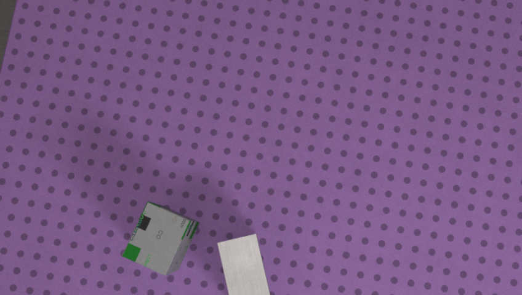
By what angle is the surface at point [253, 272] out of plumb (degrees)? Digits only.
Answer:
90
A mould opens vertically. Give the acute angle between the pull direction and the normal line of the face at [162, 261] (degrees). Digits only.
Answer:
0
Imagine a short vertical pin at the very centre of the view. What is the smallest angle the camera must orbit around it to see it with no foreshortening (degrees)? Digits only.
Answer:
82
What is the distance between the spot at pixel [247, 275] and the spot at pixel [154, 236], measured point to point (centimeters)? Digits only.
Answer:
10
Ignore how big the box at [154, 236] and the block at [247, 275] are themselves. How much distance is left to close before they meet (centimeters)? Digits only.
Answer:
3
